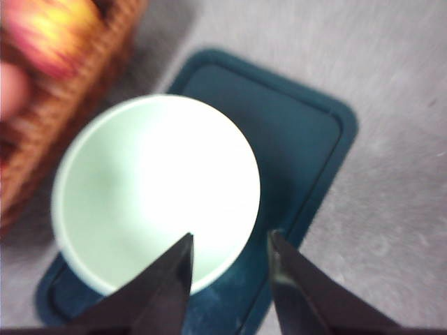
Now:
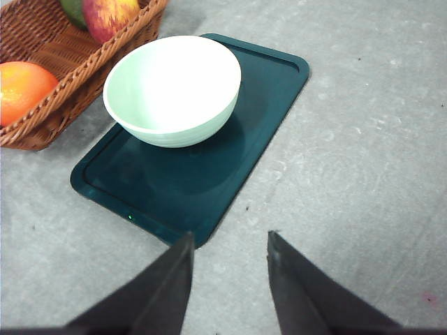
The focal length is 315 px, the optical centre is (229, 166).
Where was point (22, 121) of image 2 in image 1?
out of view
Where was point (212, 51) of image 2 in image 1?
[216, 129]
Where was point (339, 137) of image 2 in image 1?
[396, 250]
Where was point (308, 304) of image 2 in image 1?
on the gripper
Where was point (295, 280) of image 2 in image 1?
on the gripper
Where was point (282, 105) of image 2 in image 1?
[316, 191]
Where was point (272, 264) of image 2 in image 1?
on the gripper
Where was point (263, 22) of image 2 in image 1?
[289, 25]
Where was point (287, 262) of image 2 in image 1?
on the gripper
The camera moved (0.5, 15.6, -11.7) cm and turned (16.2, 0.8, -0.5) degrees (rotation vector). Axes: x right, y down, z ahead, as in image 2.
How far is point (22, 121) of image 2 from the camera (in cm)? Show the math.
Match in image 1: out of view, so can't triangulate
Depth ≈ 28.7 cm
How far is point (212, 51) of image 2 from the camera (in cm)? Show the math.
Match in image 1: (216, 129)
Lens distortion: small
With the camera's turn undone = (216, 129) rotated by (-16.2, -0.8, 0.5) degrees = (211, 219)
Disparity in y = 219 - 51 = 168 px
Pixels from centre = 219 - 166 = 53 px
Depth = (focal length · move down - pixels from centre · move ahead) / disparity = (315 · 15.6 - 53 · (-11.7)) / 168 = (4914 - (-620.1)) / 168 = 5534.1 / 168 = 32.9 cm
